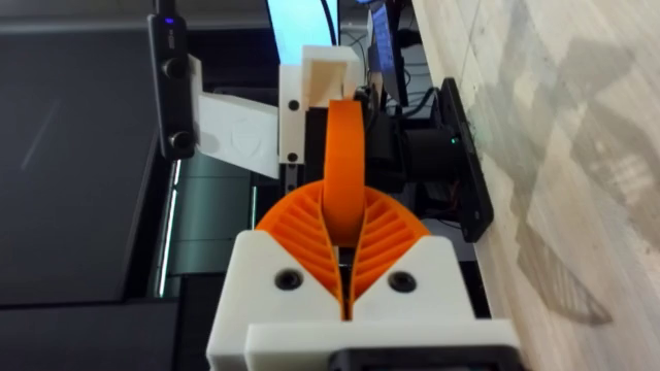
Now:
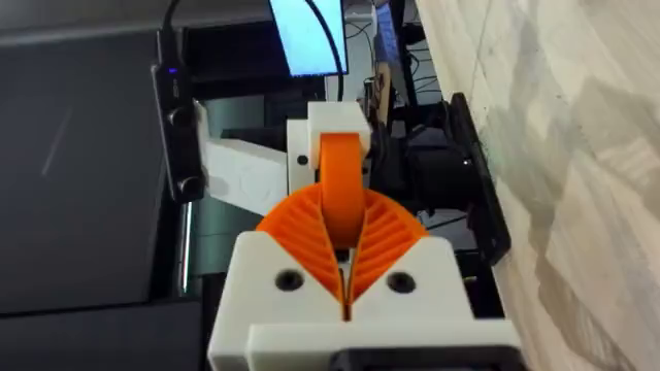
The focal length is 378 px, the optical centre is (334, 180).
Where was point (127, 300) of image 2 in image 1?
[100, 297]
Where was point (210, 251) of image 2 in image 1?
[190, 252]
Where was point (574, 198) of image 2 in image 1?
[557, 154]
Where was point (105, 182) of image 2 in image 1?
[87, 176]
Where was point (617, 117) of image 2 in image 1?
[599, 65]
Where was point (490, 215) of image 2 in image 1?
[474, 190]
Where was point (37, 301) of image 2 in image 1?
[4, 294]
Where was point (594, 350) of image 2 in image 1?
[570, 302]
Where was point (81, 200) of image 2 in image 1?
[61, 192]
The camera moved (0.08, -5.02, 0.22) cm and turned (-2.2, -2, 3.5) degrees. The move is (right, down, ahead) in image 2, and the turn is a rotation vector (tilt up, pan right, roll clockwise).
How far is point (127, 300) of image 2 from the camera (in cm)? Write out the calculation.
Match in image 1: (100, 297)
Lens distortion: small
With the camera's turn undone = (100, 297) rotated by (2.2, 2, -3.5) degrees = (127, 292)
Parallax in y = 292 - 300 = -8 px, too small to triangulate
Estimated depth ≈ 256.8 cm
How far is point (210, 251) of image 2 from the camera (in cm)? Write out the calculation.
Match in image 1: (190, 252)
Lens distortion: small
With the camera's turn undone = (190, 252) rotated by (2.2, 2, -3.5) degrees = (210, 244)
Parallax in y = 244 - 251 = -7 px, too small to triangulate
Estimated depth ≈ 339.5 cm
